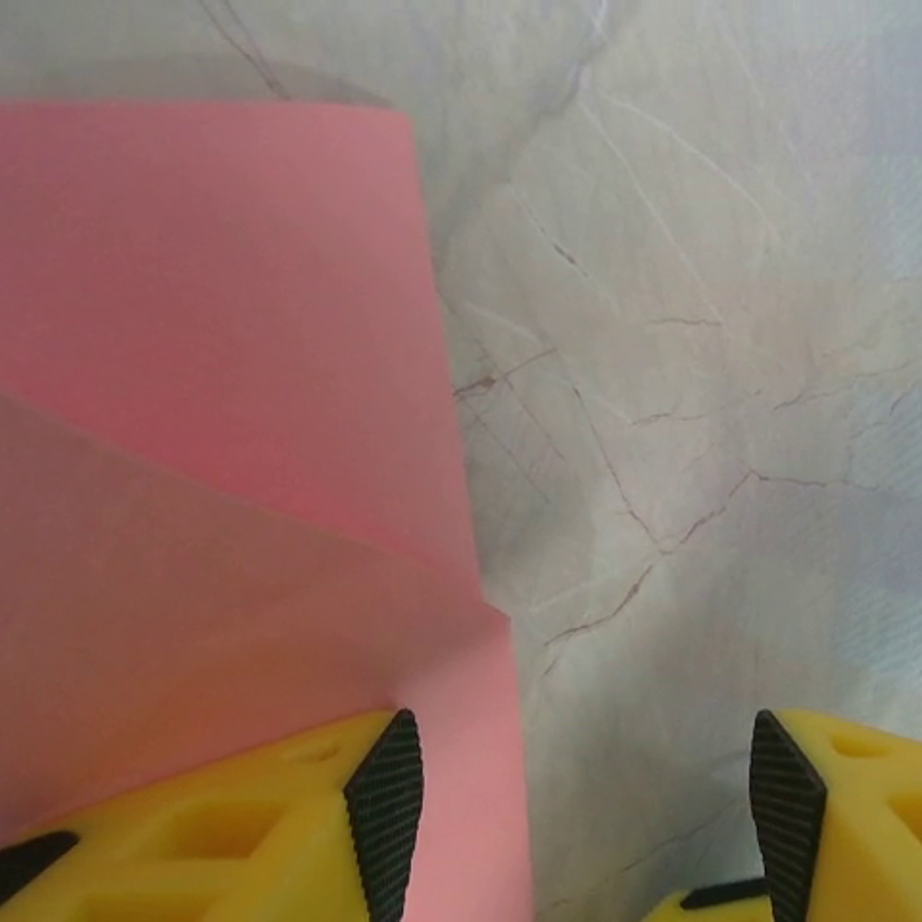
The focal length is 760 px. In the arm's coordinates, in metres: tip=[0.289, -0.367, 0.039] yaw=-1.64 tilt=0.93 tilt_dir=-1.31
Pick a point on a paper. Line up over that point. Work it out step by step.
Paper: at (204, 385)
Where the gripper would land: (456, 693)
Offset right in the image ≈ -0.031 m
Offset up in the image ≈ 0.046 m
Image right, in the arm's axes = (cos(yaw), sin(yaw)) = (cos(-1.64), sin(-1.64)) = (-0.069, -0.998)
Image up, in the arm's axes = (-sin(yaw), cos(yaw)) = (0.998, -0.069)
Move = offset right * image right + offset up * image up = -0.031 * (-0.069, -0.998) + 0.046 * (0.998, -0.069) = (0.048, 0.028) m
Target = tip + move = (0.289, -0.367) + (0.048, 0.028) = (0.337, -0.339) m
Length of the move = sqrt(0.048^2 + 0.028^2) = 0.056 m
Lined up already (within 0.02 m)? 0.056 >= 0.02, so no
